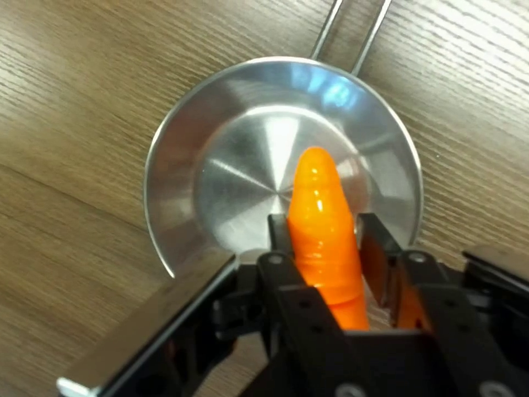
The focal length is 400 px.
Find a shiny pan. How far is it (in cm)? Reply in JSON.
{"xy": [238, 187], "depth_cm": 22.6}
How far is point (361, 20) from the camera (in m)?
0.21
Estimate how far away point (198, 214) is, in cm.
23.0
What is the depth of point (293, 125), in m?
0.21
